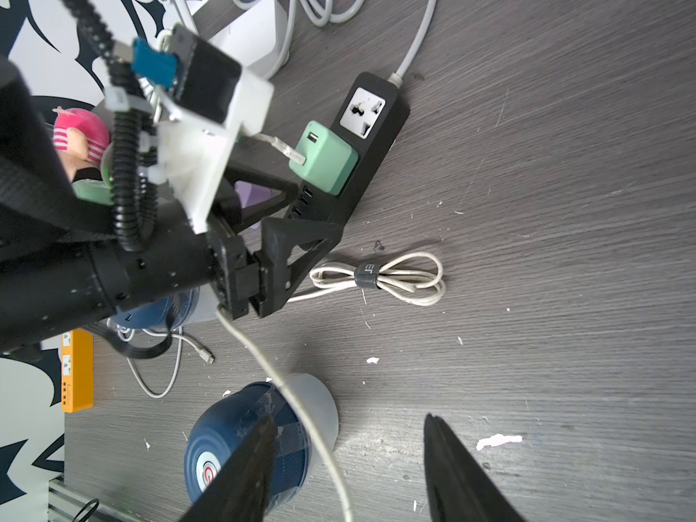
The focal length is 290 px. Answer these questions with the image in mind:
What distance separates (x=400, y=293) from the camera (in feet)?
0.843

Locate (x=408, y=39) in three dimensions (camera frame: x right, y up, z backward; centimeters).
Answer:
(5.7, 19.5, -27.7)

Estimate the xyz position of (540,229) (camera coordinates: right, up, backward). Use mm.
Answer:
(141, 21, -211)

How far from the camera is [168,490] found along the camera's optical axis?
43.2 centimetres

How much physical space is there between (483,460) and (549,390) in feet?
0.236

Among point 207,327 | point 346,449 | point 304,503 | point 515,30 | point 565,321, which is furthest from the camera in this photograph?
point 207,327

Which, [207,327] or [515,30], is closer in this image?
[515,30]

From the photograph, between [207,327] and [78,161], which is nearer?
[207,327]

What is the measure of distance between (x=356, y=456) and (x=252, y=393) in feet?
0.391

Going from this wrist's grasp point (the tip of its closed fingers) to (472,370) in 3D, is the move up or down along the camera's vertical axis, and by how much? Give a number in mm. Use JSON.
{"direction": "down", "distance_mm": 30}

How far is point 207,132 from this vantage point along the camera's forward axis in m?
0.153

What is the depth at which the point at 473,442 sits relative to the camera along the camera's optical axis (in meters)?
0.225

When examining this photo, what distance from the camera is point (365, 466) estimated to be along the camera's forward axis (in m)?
0.272

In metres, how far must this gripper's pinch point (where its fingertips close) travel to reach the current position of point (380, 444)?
0.203

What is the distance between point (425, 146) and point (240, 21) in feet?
0.971

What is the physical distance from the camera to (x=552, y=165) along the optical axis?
0.688 ft

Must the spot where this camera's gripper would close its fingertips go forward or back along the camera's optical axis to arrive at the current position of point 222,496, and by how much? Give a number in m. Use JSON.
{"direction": "back", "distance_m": 0.029}

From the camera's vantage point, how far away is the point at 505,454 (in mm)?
213

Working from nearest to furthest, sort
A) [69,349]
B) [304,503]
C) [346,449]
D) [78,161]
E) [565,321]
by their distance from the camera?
[565,321], [346,449], [304,503], [78,161], [69,349]

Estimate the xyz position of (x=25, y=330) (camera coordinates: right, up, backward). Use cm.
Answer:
(-15.7, -3.2, -14.5)

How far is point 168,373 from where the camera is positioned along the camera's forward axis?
45.2 cm

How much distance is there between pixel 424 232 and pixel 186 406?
0.406 m

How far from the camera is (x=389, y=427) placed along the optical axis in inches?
10.33

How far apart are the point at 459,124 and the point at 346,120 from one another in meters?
0.098

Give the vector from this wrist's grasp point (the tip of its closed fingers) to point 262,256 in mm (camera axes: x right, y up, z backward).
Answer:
(-60, 54, -103)

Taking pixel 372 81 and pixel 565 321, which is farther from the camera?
pixel 372 81

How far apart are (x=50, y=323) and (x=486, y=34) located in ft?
1.132
